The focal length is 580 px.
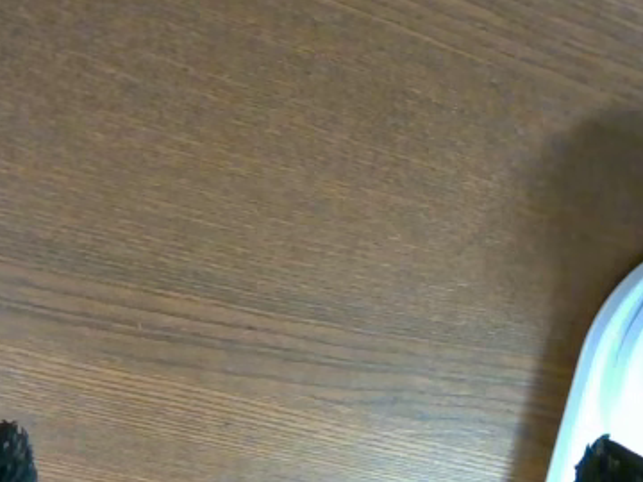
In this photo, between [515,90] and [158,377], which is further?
[515,90]

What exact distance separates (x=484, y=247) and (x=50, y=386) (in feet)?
0.665

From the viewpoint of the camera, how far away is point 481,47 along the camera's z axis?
0.270 metres

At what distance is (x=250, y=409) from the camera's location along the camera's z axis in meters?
0.257

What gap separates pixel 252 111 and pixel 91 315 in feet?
0.362

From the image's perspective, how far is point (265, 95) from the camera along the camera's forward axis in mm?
252

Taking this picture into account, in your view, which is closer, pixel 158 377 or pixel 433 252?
pixel 158 377

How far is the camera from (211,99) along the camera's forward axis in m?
0.248

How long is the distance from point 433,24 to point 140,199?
15.1 centimetres

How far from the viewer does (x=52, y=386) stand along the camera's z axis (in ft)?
0.790

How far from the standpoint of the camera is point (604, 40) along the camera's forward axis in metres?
0.281

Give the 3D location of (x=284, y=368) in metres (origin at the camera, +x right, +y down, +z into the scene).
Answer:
(-0.017, 0.057, 0.259)

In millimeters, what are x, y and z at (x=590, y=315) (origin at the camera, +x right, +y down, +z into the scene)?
(133, 37, 286)

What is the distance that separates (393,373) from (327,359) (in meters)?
0.032

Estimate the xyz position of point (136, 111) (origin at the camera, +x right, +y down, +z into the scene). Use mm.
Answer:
(-77, -54, 243)

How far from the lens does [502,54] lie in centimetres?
27.2

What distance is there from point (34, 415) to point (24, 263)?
6.4cm

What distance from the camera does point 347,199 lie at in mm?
261

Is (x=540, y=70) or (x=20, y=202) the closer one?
(x=20, y=202)

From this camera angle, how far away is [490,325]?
277 millimetres

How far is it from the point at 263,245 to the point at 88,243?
0.240ft
